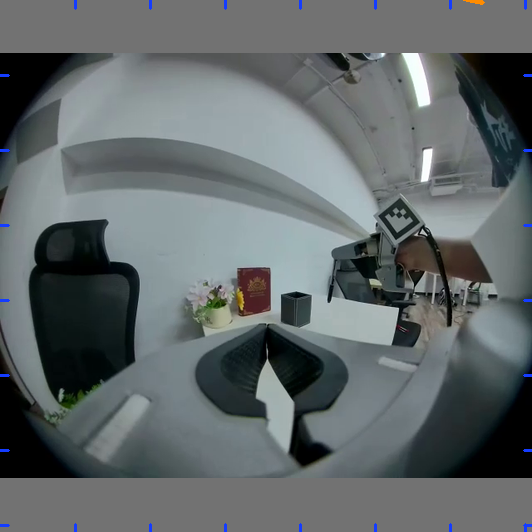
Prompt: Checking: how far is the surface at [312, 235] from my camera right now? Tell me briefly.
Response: About 98.9cm from the camera.

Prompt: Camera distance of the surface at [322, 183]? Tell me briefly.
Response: Roughly 84.7cm from the viewpoint.

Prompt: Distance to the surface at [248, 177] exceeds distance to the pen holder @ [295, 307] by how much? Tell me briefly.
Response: Looks like 17.9cm.

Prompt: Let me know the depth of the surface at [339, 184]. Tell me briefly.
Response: About 106.8cm.

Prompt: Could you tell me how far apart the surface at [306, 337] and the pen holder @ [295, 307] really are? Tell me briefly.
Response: Best guess: 36.7cm.

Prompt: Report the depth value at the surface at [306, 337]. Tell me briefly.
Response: It's 8.1cm away.

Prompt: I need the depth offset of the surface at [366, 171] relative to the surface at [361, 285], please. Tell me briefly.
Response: Close to 102.7cm.

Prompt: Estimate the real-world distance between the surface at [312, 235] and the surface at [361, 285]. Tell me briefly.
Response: 81.2cm or so.

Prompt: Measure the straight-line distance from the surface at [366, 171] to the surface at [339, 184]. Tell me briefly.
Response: It's about 252.4cm.

